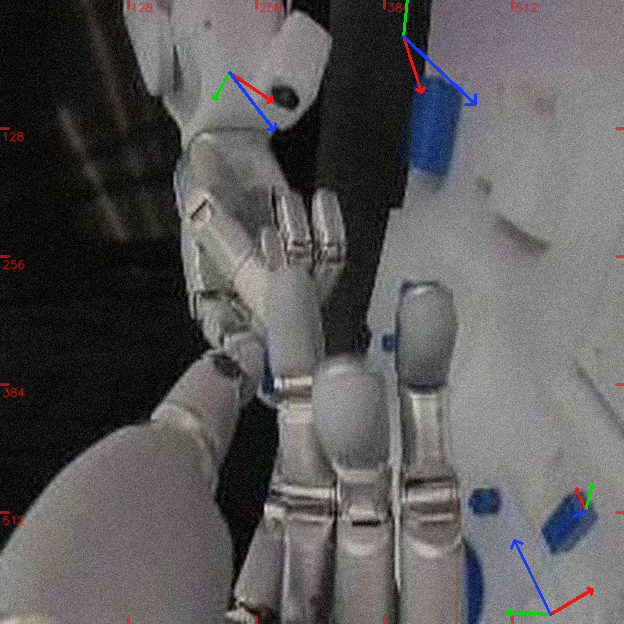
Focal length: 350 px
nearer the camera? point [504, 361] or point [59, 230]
point [504, 361]
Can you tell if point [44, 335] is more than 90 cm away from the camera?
yes
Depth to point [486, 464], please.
20.7 cm
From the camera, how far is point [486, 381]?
21.9 cm
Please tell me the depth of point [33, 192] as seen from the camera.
106.4 cm
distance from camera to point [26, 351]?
106.2 cm
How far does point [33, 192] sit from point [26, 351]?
54.0 cm
